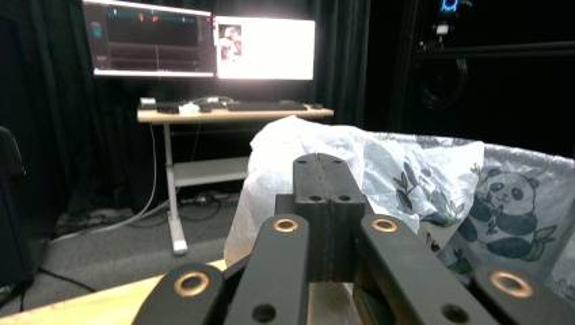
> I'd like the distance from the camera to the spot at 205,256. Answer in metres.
1.536
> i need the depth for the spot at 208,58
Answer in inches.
66.9
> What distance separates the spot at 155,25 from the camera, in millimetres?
1531
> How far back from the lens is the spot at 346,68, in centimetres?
236.3
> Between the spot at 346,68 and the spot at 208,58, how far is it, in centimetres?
115.5
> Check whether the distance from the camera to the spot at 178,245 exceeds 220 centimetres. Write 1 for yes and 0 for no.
0
